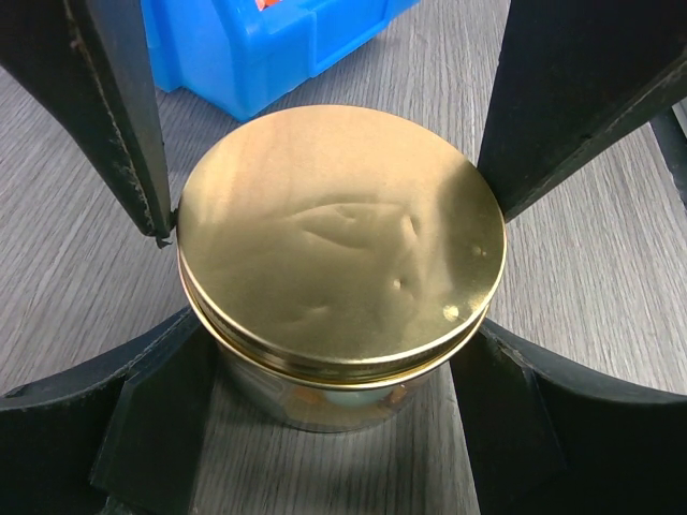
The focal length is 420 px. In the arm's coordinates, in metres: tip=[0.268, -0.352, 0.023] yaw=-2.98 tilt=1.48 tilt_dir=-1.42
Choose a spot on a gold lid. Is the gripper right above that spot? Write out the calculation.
Gold lid: pixel (341, 236)
Spot straight below the gripper: (335, 311)
Gap right in the image ≈ -0.002 m
Gap up in the image ≈ -0.009 m, ignoring height (the point only appears above the landing spot because of the viewpoint)
Image right, in the arm's axes = (cos(yaw), sin(yaw)) = (cos(-2.98), sin(-2.98)) = (-0.987, -0.161)
Image up, in the arm's axes = (-sin(yaw), cos(yaw)) = (0.161, -0.987)
Move = gap right · image right + gap up · image up = -0.002 · (-0.987, -0.161) + (-0.009) · (0.161, -0.987) = (0.001, 0.009) m
Goal = tip + move = (0.268, -0.352) + (0.001, 0.009) = (0.269, -0.343) m
Distance to move = √(0.001² + 0.009²) = 0.009 m
Lined up (within 0.02 m)? 0.009 < 0.02, so yes
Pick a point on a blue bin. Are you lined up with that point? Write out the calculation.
Blue bin: pixel (239, 54)
Spot straight below the gripper: (335, 311)
Gap right in the image ≈ -0.041 m
Gap up in the image ≈ 0.087 m
Image right, in the arm's axes = (cos(yaw), sin(yaw)) = (cos(-2.98), sin(-2.98)) = (-0.987, -0.161)
Image up, in the arm's axes = (-sin(yaw), cos(yaw)) = (0.161, -0.987)
Move = gap right · image right + gap up · image up = -0.041 · (-0.987, -0.161) + 0.087 · (0.161, -0.987) = (0.054, -0.079) m
Goal = tip + move = (0.268, -0.352) + (0.054, -0.079) = (0.322, -0.431) m
Distance to move = √(0.054² + (-0.079)²) = 0.096 m
Lined up (within 0.02 m)? 0.096 ≥ 0.02, so no
